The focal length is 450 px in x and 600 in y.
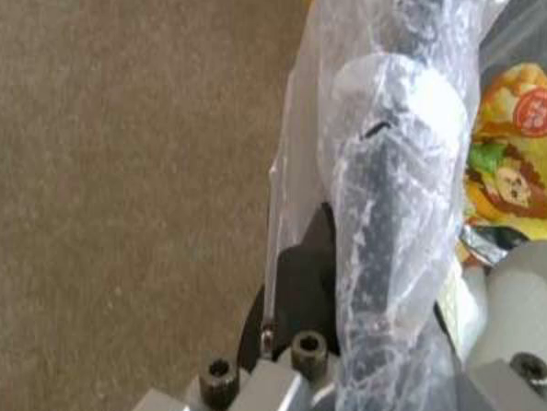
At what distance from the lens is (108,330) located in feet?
1.463

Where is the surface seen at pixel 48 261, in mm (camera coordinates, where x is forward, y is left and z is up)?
(469, 229, -43)

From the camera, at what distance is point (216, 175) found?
552 millimetres

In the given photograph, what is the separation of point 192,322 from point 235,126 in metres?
0.214

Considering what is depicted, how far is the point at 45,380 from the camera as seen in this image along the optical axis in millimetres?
415

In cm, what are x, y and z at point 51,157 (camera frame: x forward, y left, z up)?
(52.6, 25.1, 4.0)

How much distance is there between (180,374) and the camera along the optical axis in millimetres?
436

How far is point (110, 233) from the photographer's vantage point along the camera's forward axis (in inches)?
19.46

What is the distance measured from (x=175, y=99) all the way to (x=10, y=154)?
194 mm

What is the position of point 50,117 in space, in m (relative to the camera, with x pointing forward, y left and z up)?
(0.552, 0.264, 0.077)

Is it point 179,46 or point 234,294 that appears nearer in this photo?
point 234,294

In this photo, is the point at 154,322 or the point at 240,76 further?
the point at 240,76

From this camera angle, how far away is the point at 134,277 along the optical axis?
0.476 meters

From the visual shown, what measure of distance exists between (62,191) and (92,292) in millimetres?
104

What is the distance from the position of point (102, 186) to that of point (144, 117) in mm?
92

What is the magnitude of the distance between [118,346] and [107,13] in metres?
0.377

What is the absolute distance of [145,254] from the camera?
1.608 feet

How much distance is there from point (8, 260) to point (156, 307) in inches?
5.92

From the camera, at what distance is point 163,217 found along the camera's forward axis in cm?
51.4

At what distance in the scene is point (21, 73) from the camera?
1.888ft

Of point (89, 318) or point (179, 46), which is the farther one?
point (179, 46)
